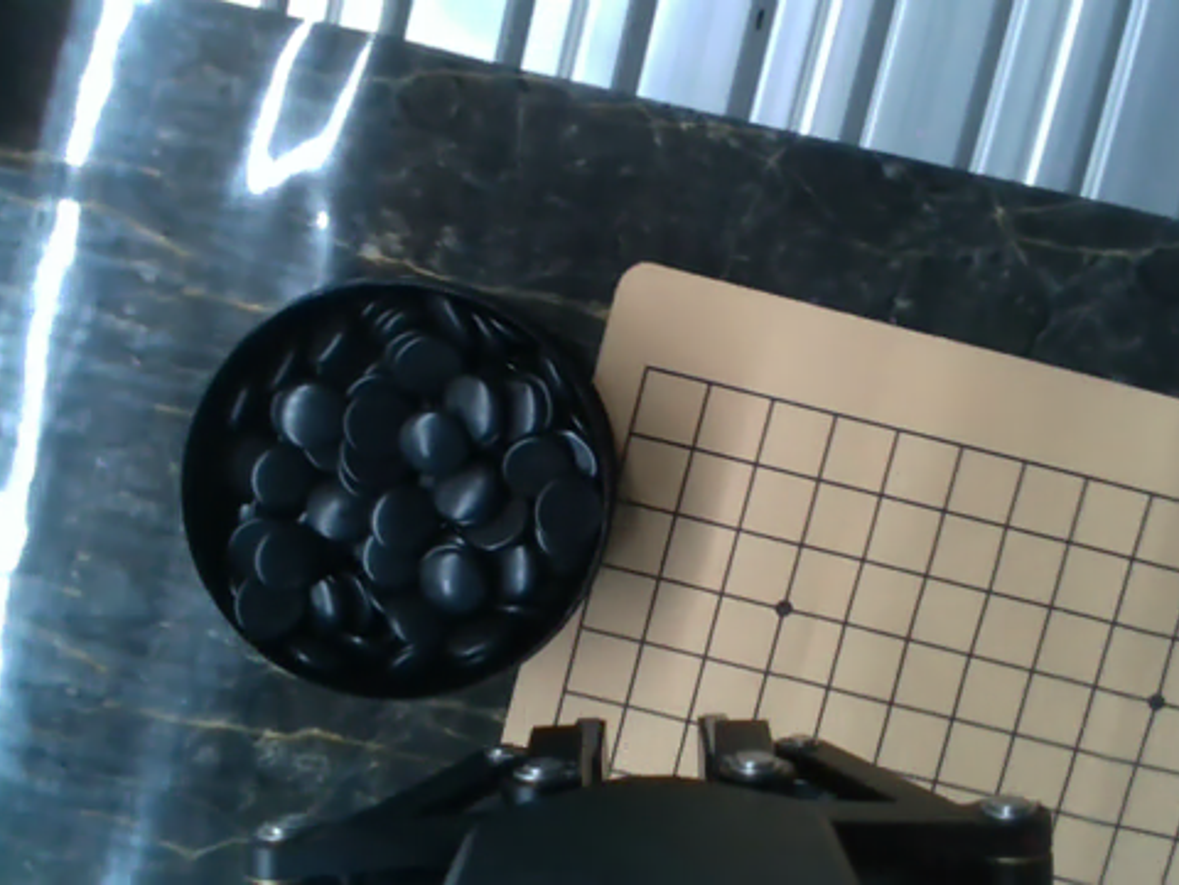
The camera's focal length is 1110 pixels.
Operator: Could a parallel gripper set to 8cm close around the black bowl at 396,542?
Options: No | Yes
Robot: No
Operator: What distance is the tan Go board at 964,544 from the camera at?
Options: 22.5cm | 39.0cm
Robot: 39.0cm
